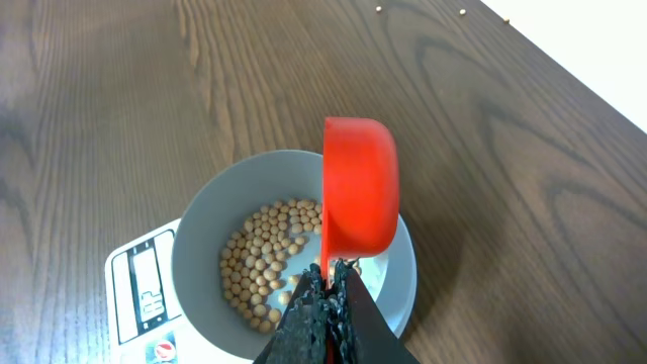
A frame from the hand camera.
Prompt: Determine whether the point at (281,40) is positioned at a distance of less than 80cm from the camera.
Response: yes

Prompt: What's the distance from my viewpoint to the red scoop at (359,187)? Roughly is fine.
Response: approximately 11cm

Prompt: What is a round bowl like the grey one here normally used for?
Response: It is normally used for holding or mixing food.

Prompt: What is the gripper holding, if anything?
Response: A red-orange scoop.

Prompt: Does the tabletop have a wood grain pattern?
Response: Yes, it does.

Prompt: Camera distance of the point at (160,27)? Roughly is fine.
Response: approximately 42cm

